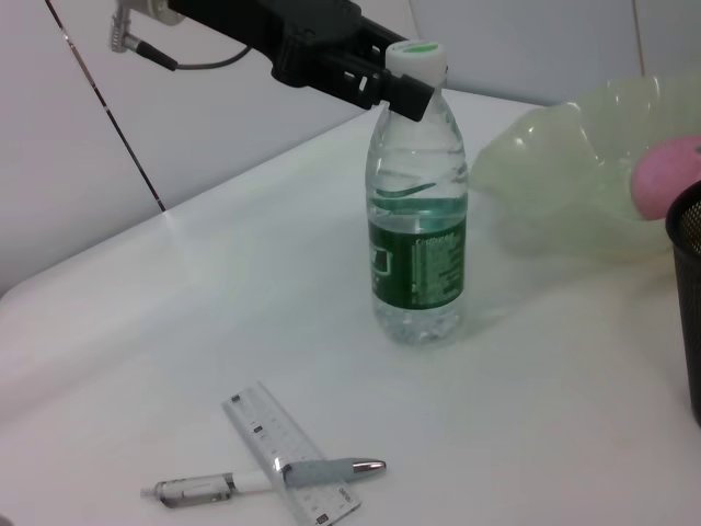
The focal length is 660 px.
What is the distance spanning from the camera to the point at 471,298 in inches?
17.98

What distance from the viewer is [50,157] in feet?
2.494

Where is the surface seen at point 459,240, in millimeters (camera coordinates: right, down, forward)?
(58, -14, 379)

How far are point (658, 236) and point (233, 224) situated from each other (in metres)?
0.455

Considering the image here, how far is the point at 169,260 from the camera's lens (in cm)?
69.3

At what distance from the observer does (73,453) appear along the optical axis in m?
0.458

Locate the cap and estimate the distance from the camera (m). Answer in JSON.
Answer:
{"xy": [413, 56], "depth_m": 0.336}

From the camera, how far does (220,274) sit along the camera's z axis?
0.623 metres

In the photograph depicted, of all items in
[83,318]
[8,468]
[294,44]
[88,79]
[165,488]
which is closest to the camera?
[294,44]

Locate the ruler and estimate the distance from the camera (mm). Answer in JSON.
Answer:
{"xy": [290, 449], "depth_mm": 384}

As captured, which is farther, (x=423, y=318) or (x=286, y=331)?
(x=286, y=331)

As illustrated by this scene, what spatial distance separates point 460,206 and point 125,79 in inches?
21.56

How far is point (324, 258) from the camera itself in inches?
22.86

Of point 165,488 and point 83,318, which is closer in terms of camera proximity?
point 165,488

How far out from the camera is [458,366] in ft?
1.313

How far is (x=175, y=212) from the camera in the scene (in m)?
0.815

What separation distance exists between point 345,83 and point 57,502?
312 millimetres

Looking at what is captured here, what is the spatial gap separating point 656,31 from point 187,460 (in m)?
0.469

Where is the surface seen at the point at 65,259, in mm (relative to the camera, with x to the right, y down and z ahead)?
(-351, -7, 802)
